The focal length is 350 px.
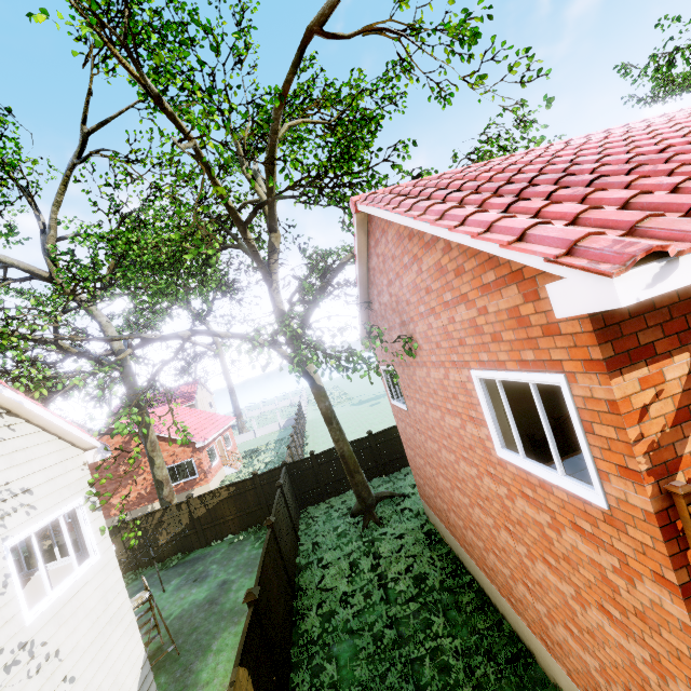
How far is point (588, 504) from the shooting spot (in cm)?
370

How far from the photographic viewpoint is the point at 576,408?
3426 mm

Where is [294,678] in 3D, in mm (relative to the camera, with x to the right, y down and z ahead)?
(-1169, 7592, 7875)

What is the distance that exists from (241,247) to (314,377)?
5.87 metres

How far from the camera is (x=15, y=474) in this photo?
629 centimetres

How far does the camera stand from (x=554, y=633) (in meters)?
5.47

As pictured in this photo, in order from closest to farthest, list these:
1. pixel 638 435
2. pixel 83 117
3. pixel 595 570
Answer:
pixel 638 435
pixel 595 570
pixel 83 117

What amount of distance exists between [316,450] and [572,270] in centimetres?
2638

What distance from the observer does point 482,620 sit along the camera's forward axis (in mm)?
7766

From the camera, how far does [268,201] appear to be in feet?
36.8

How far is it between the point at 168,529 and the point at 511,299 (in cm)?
1844

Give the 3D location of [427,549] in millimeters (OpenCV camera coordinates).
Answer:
(2525, 6305, 10703)

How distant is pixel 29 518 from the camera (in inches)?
248

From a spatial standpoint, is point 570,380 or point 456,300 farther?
point 456,300

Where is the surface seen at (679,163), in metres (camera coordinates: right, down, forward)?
(3.69, -2.01, 3.82)

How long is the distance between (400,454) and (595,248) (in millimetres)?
16318

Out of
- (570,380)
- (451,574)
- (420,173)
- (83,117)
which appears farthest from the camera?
(83,117)

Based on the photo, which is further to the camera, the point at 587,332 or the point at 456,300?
the point at 456,300

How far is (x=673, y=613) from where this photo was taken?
120 inches

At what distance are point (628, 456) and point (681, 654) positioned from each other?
75.4 inches

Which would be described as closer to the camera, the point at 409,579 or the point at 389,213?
the point at 389,213

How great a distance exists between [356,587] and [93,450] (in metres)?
8.04

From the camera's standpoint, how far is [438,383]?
705 centimetres
